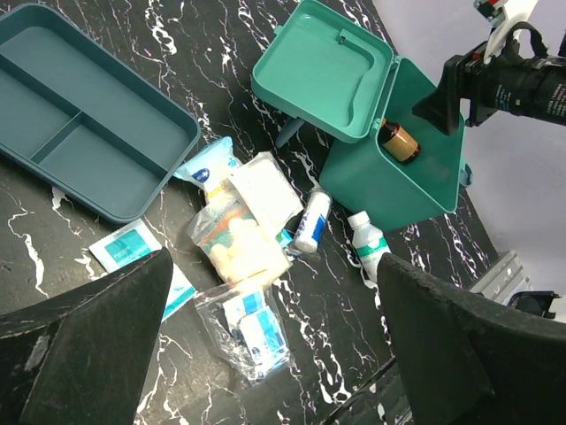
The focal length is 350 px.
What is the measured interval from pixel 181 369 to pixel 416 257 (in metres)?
0.419

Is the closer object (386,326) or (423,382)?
(423,382)

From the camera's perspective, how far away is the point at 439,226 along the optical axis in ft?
2.124

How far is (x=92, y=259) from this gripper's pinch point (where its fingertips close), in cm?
25.5

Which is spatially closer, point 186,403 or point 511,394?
point 511,394

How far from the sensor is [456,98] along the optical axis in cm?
42.7

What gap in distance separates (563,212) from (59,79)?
33.59 inches

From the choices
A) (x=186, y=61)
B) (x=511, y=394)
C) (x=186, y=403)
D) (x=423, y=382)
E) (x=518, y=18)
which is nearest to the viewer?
(x=511, y=394)

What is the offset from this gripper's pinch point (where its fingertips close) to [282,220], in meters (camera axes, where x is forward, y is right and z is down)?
(0.278, 0.009, -0.013)

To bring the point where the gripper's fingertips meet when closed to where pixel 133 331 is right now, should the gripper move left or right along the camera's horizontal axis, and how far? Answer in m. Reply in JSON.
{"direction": "left", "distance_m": 0.044}

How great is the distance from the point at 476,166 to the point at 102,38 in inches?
29.14

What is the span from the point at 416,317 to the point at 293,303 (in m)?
0.338

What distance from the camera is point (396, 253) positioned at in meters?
0.561

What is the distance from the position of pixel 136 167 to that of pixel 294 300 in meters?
0.245

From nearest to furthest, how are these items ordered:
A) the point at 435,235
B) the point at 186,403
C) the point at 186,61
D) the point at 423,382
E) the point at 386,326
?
the point at 423,382, the point at 186,403, the point at 186,61, the point at 386,326, the point at 435,235

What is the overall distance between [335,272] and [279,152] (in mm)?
186

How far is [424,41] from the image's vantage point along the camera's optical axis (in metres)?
0.760

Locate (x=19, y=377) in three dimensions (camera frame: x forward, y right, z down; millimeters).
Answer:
(63, -47, 30)

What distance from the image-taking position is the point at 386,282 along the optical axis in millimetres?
136

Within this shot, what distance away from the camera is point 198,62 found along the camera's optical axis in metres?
0.471

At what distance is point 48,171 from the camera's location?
0.333 meters

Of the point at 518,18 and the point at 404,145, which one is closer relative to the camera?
the point at 518,18

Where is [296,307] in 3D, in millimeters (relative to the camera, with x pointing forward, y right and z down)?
(435, 25, 116)

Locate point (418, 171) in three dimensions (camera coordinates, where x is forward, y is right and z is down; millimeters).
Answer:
(580, 239, -73)

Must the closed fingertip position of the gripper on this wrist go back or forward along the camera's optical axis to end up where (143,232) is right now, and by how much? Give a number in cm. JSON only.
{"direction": "forward", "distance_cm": 21.3}

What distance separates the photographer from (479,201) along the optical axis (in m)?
0.749

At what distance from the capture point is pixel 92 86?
15.04 inches
